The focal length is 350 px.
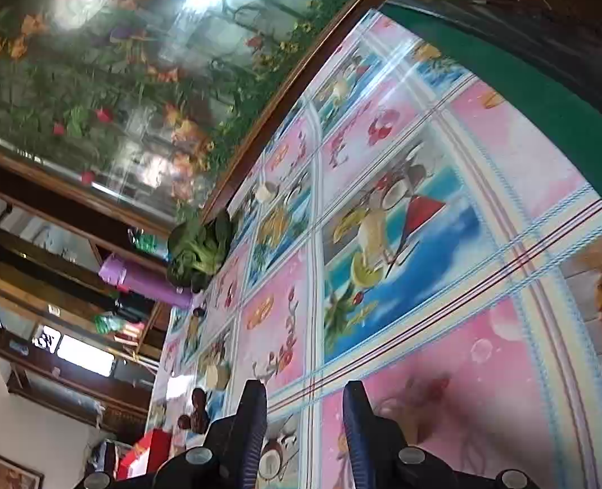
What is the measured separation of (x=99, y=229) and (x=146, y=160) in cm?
55.0

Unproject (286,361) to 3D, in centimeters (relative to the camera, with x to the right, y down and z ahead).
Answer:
(-1.1, 8.6, 24.7)

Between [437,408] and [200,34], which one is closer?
[437,408]

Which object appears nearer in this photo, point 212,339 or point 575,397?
point 575,397

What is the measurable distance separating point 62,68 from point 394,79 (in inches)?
62.40

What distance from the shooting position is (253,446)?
0.08 metres

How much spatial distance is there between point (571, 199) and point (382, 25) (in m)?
0.41

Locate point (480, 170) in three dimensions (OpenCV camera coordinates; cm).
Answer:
(9.2, -4.2, 16.1)

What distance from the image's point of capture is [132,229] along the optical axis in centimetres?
167.0

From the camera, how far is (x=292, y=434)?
194mm

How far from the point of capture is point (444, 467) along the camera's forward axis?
6.3 cm

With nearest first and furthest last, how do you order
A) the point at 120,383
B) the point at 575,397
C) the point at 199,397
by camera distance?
the point at 575,397 → the point at 199,397 → the point at 120,383

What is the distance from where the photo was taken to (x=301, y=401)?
0.669ft

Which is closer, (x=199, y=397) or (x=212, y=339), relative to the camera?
(x=199, y=397)

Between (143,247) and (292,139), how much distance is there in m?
1.44

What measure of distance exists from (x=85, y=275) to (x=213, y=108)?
5.623 feet

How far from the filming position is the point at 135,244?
168.5cm

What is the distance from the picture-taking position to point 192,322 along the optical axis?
629mm

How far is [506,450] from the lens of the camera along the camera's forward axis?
0.276 ft

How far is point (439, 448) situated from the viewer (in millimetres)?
108

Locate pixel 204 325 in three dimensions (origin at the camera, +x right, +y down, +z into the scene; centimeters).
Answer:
(-15.4, 12.6, 52.8)

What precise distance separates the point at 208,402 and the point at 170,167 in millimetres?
1392

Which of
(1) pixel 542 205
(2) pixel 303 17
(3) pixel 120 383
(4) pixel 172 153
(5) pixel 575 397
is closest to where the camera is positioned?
(5) pixel 575 397
